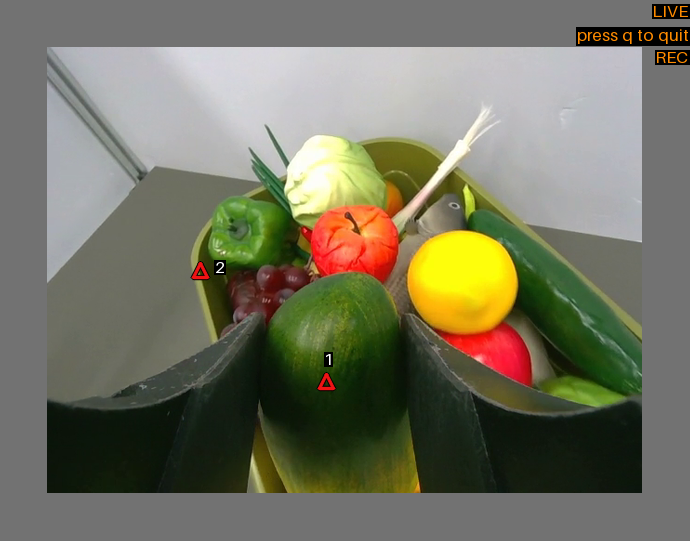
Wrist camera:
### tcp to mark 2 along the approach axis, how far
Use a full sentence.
To be level with mark 2, the gripper must still advance 14.6 cm.

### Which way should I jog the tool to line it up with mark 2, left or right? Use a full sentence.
Relative to my fingers, mark 2 is on my left.

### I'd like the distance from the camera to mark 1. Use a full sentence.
Mark 1 has a depth from the camera of 11.4 cm.

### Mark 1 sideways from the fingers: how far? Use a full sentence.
The sideways correction needed to align the end effector with mark 1 is 0.2 cm left.

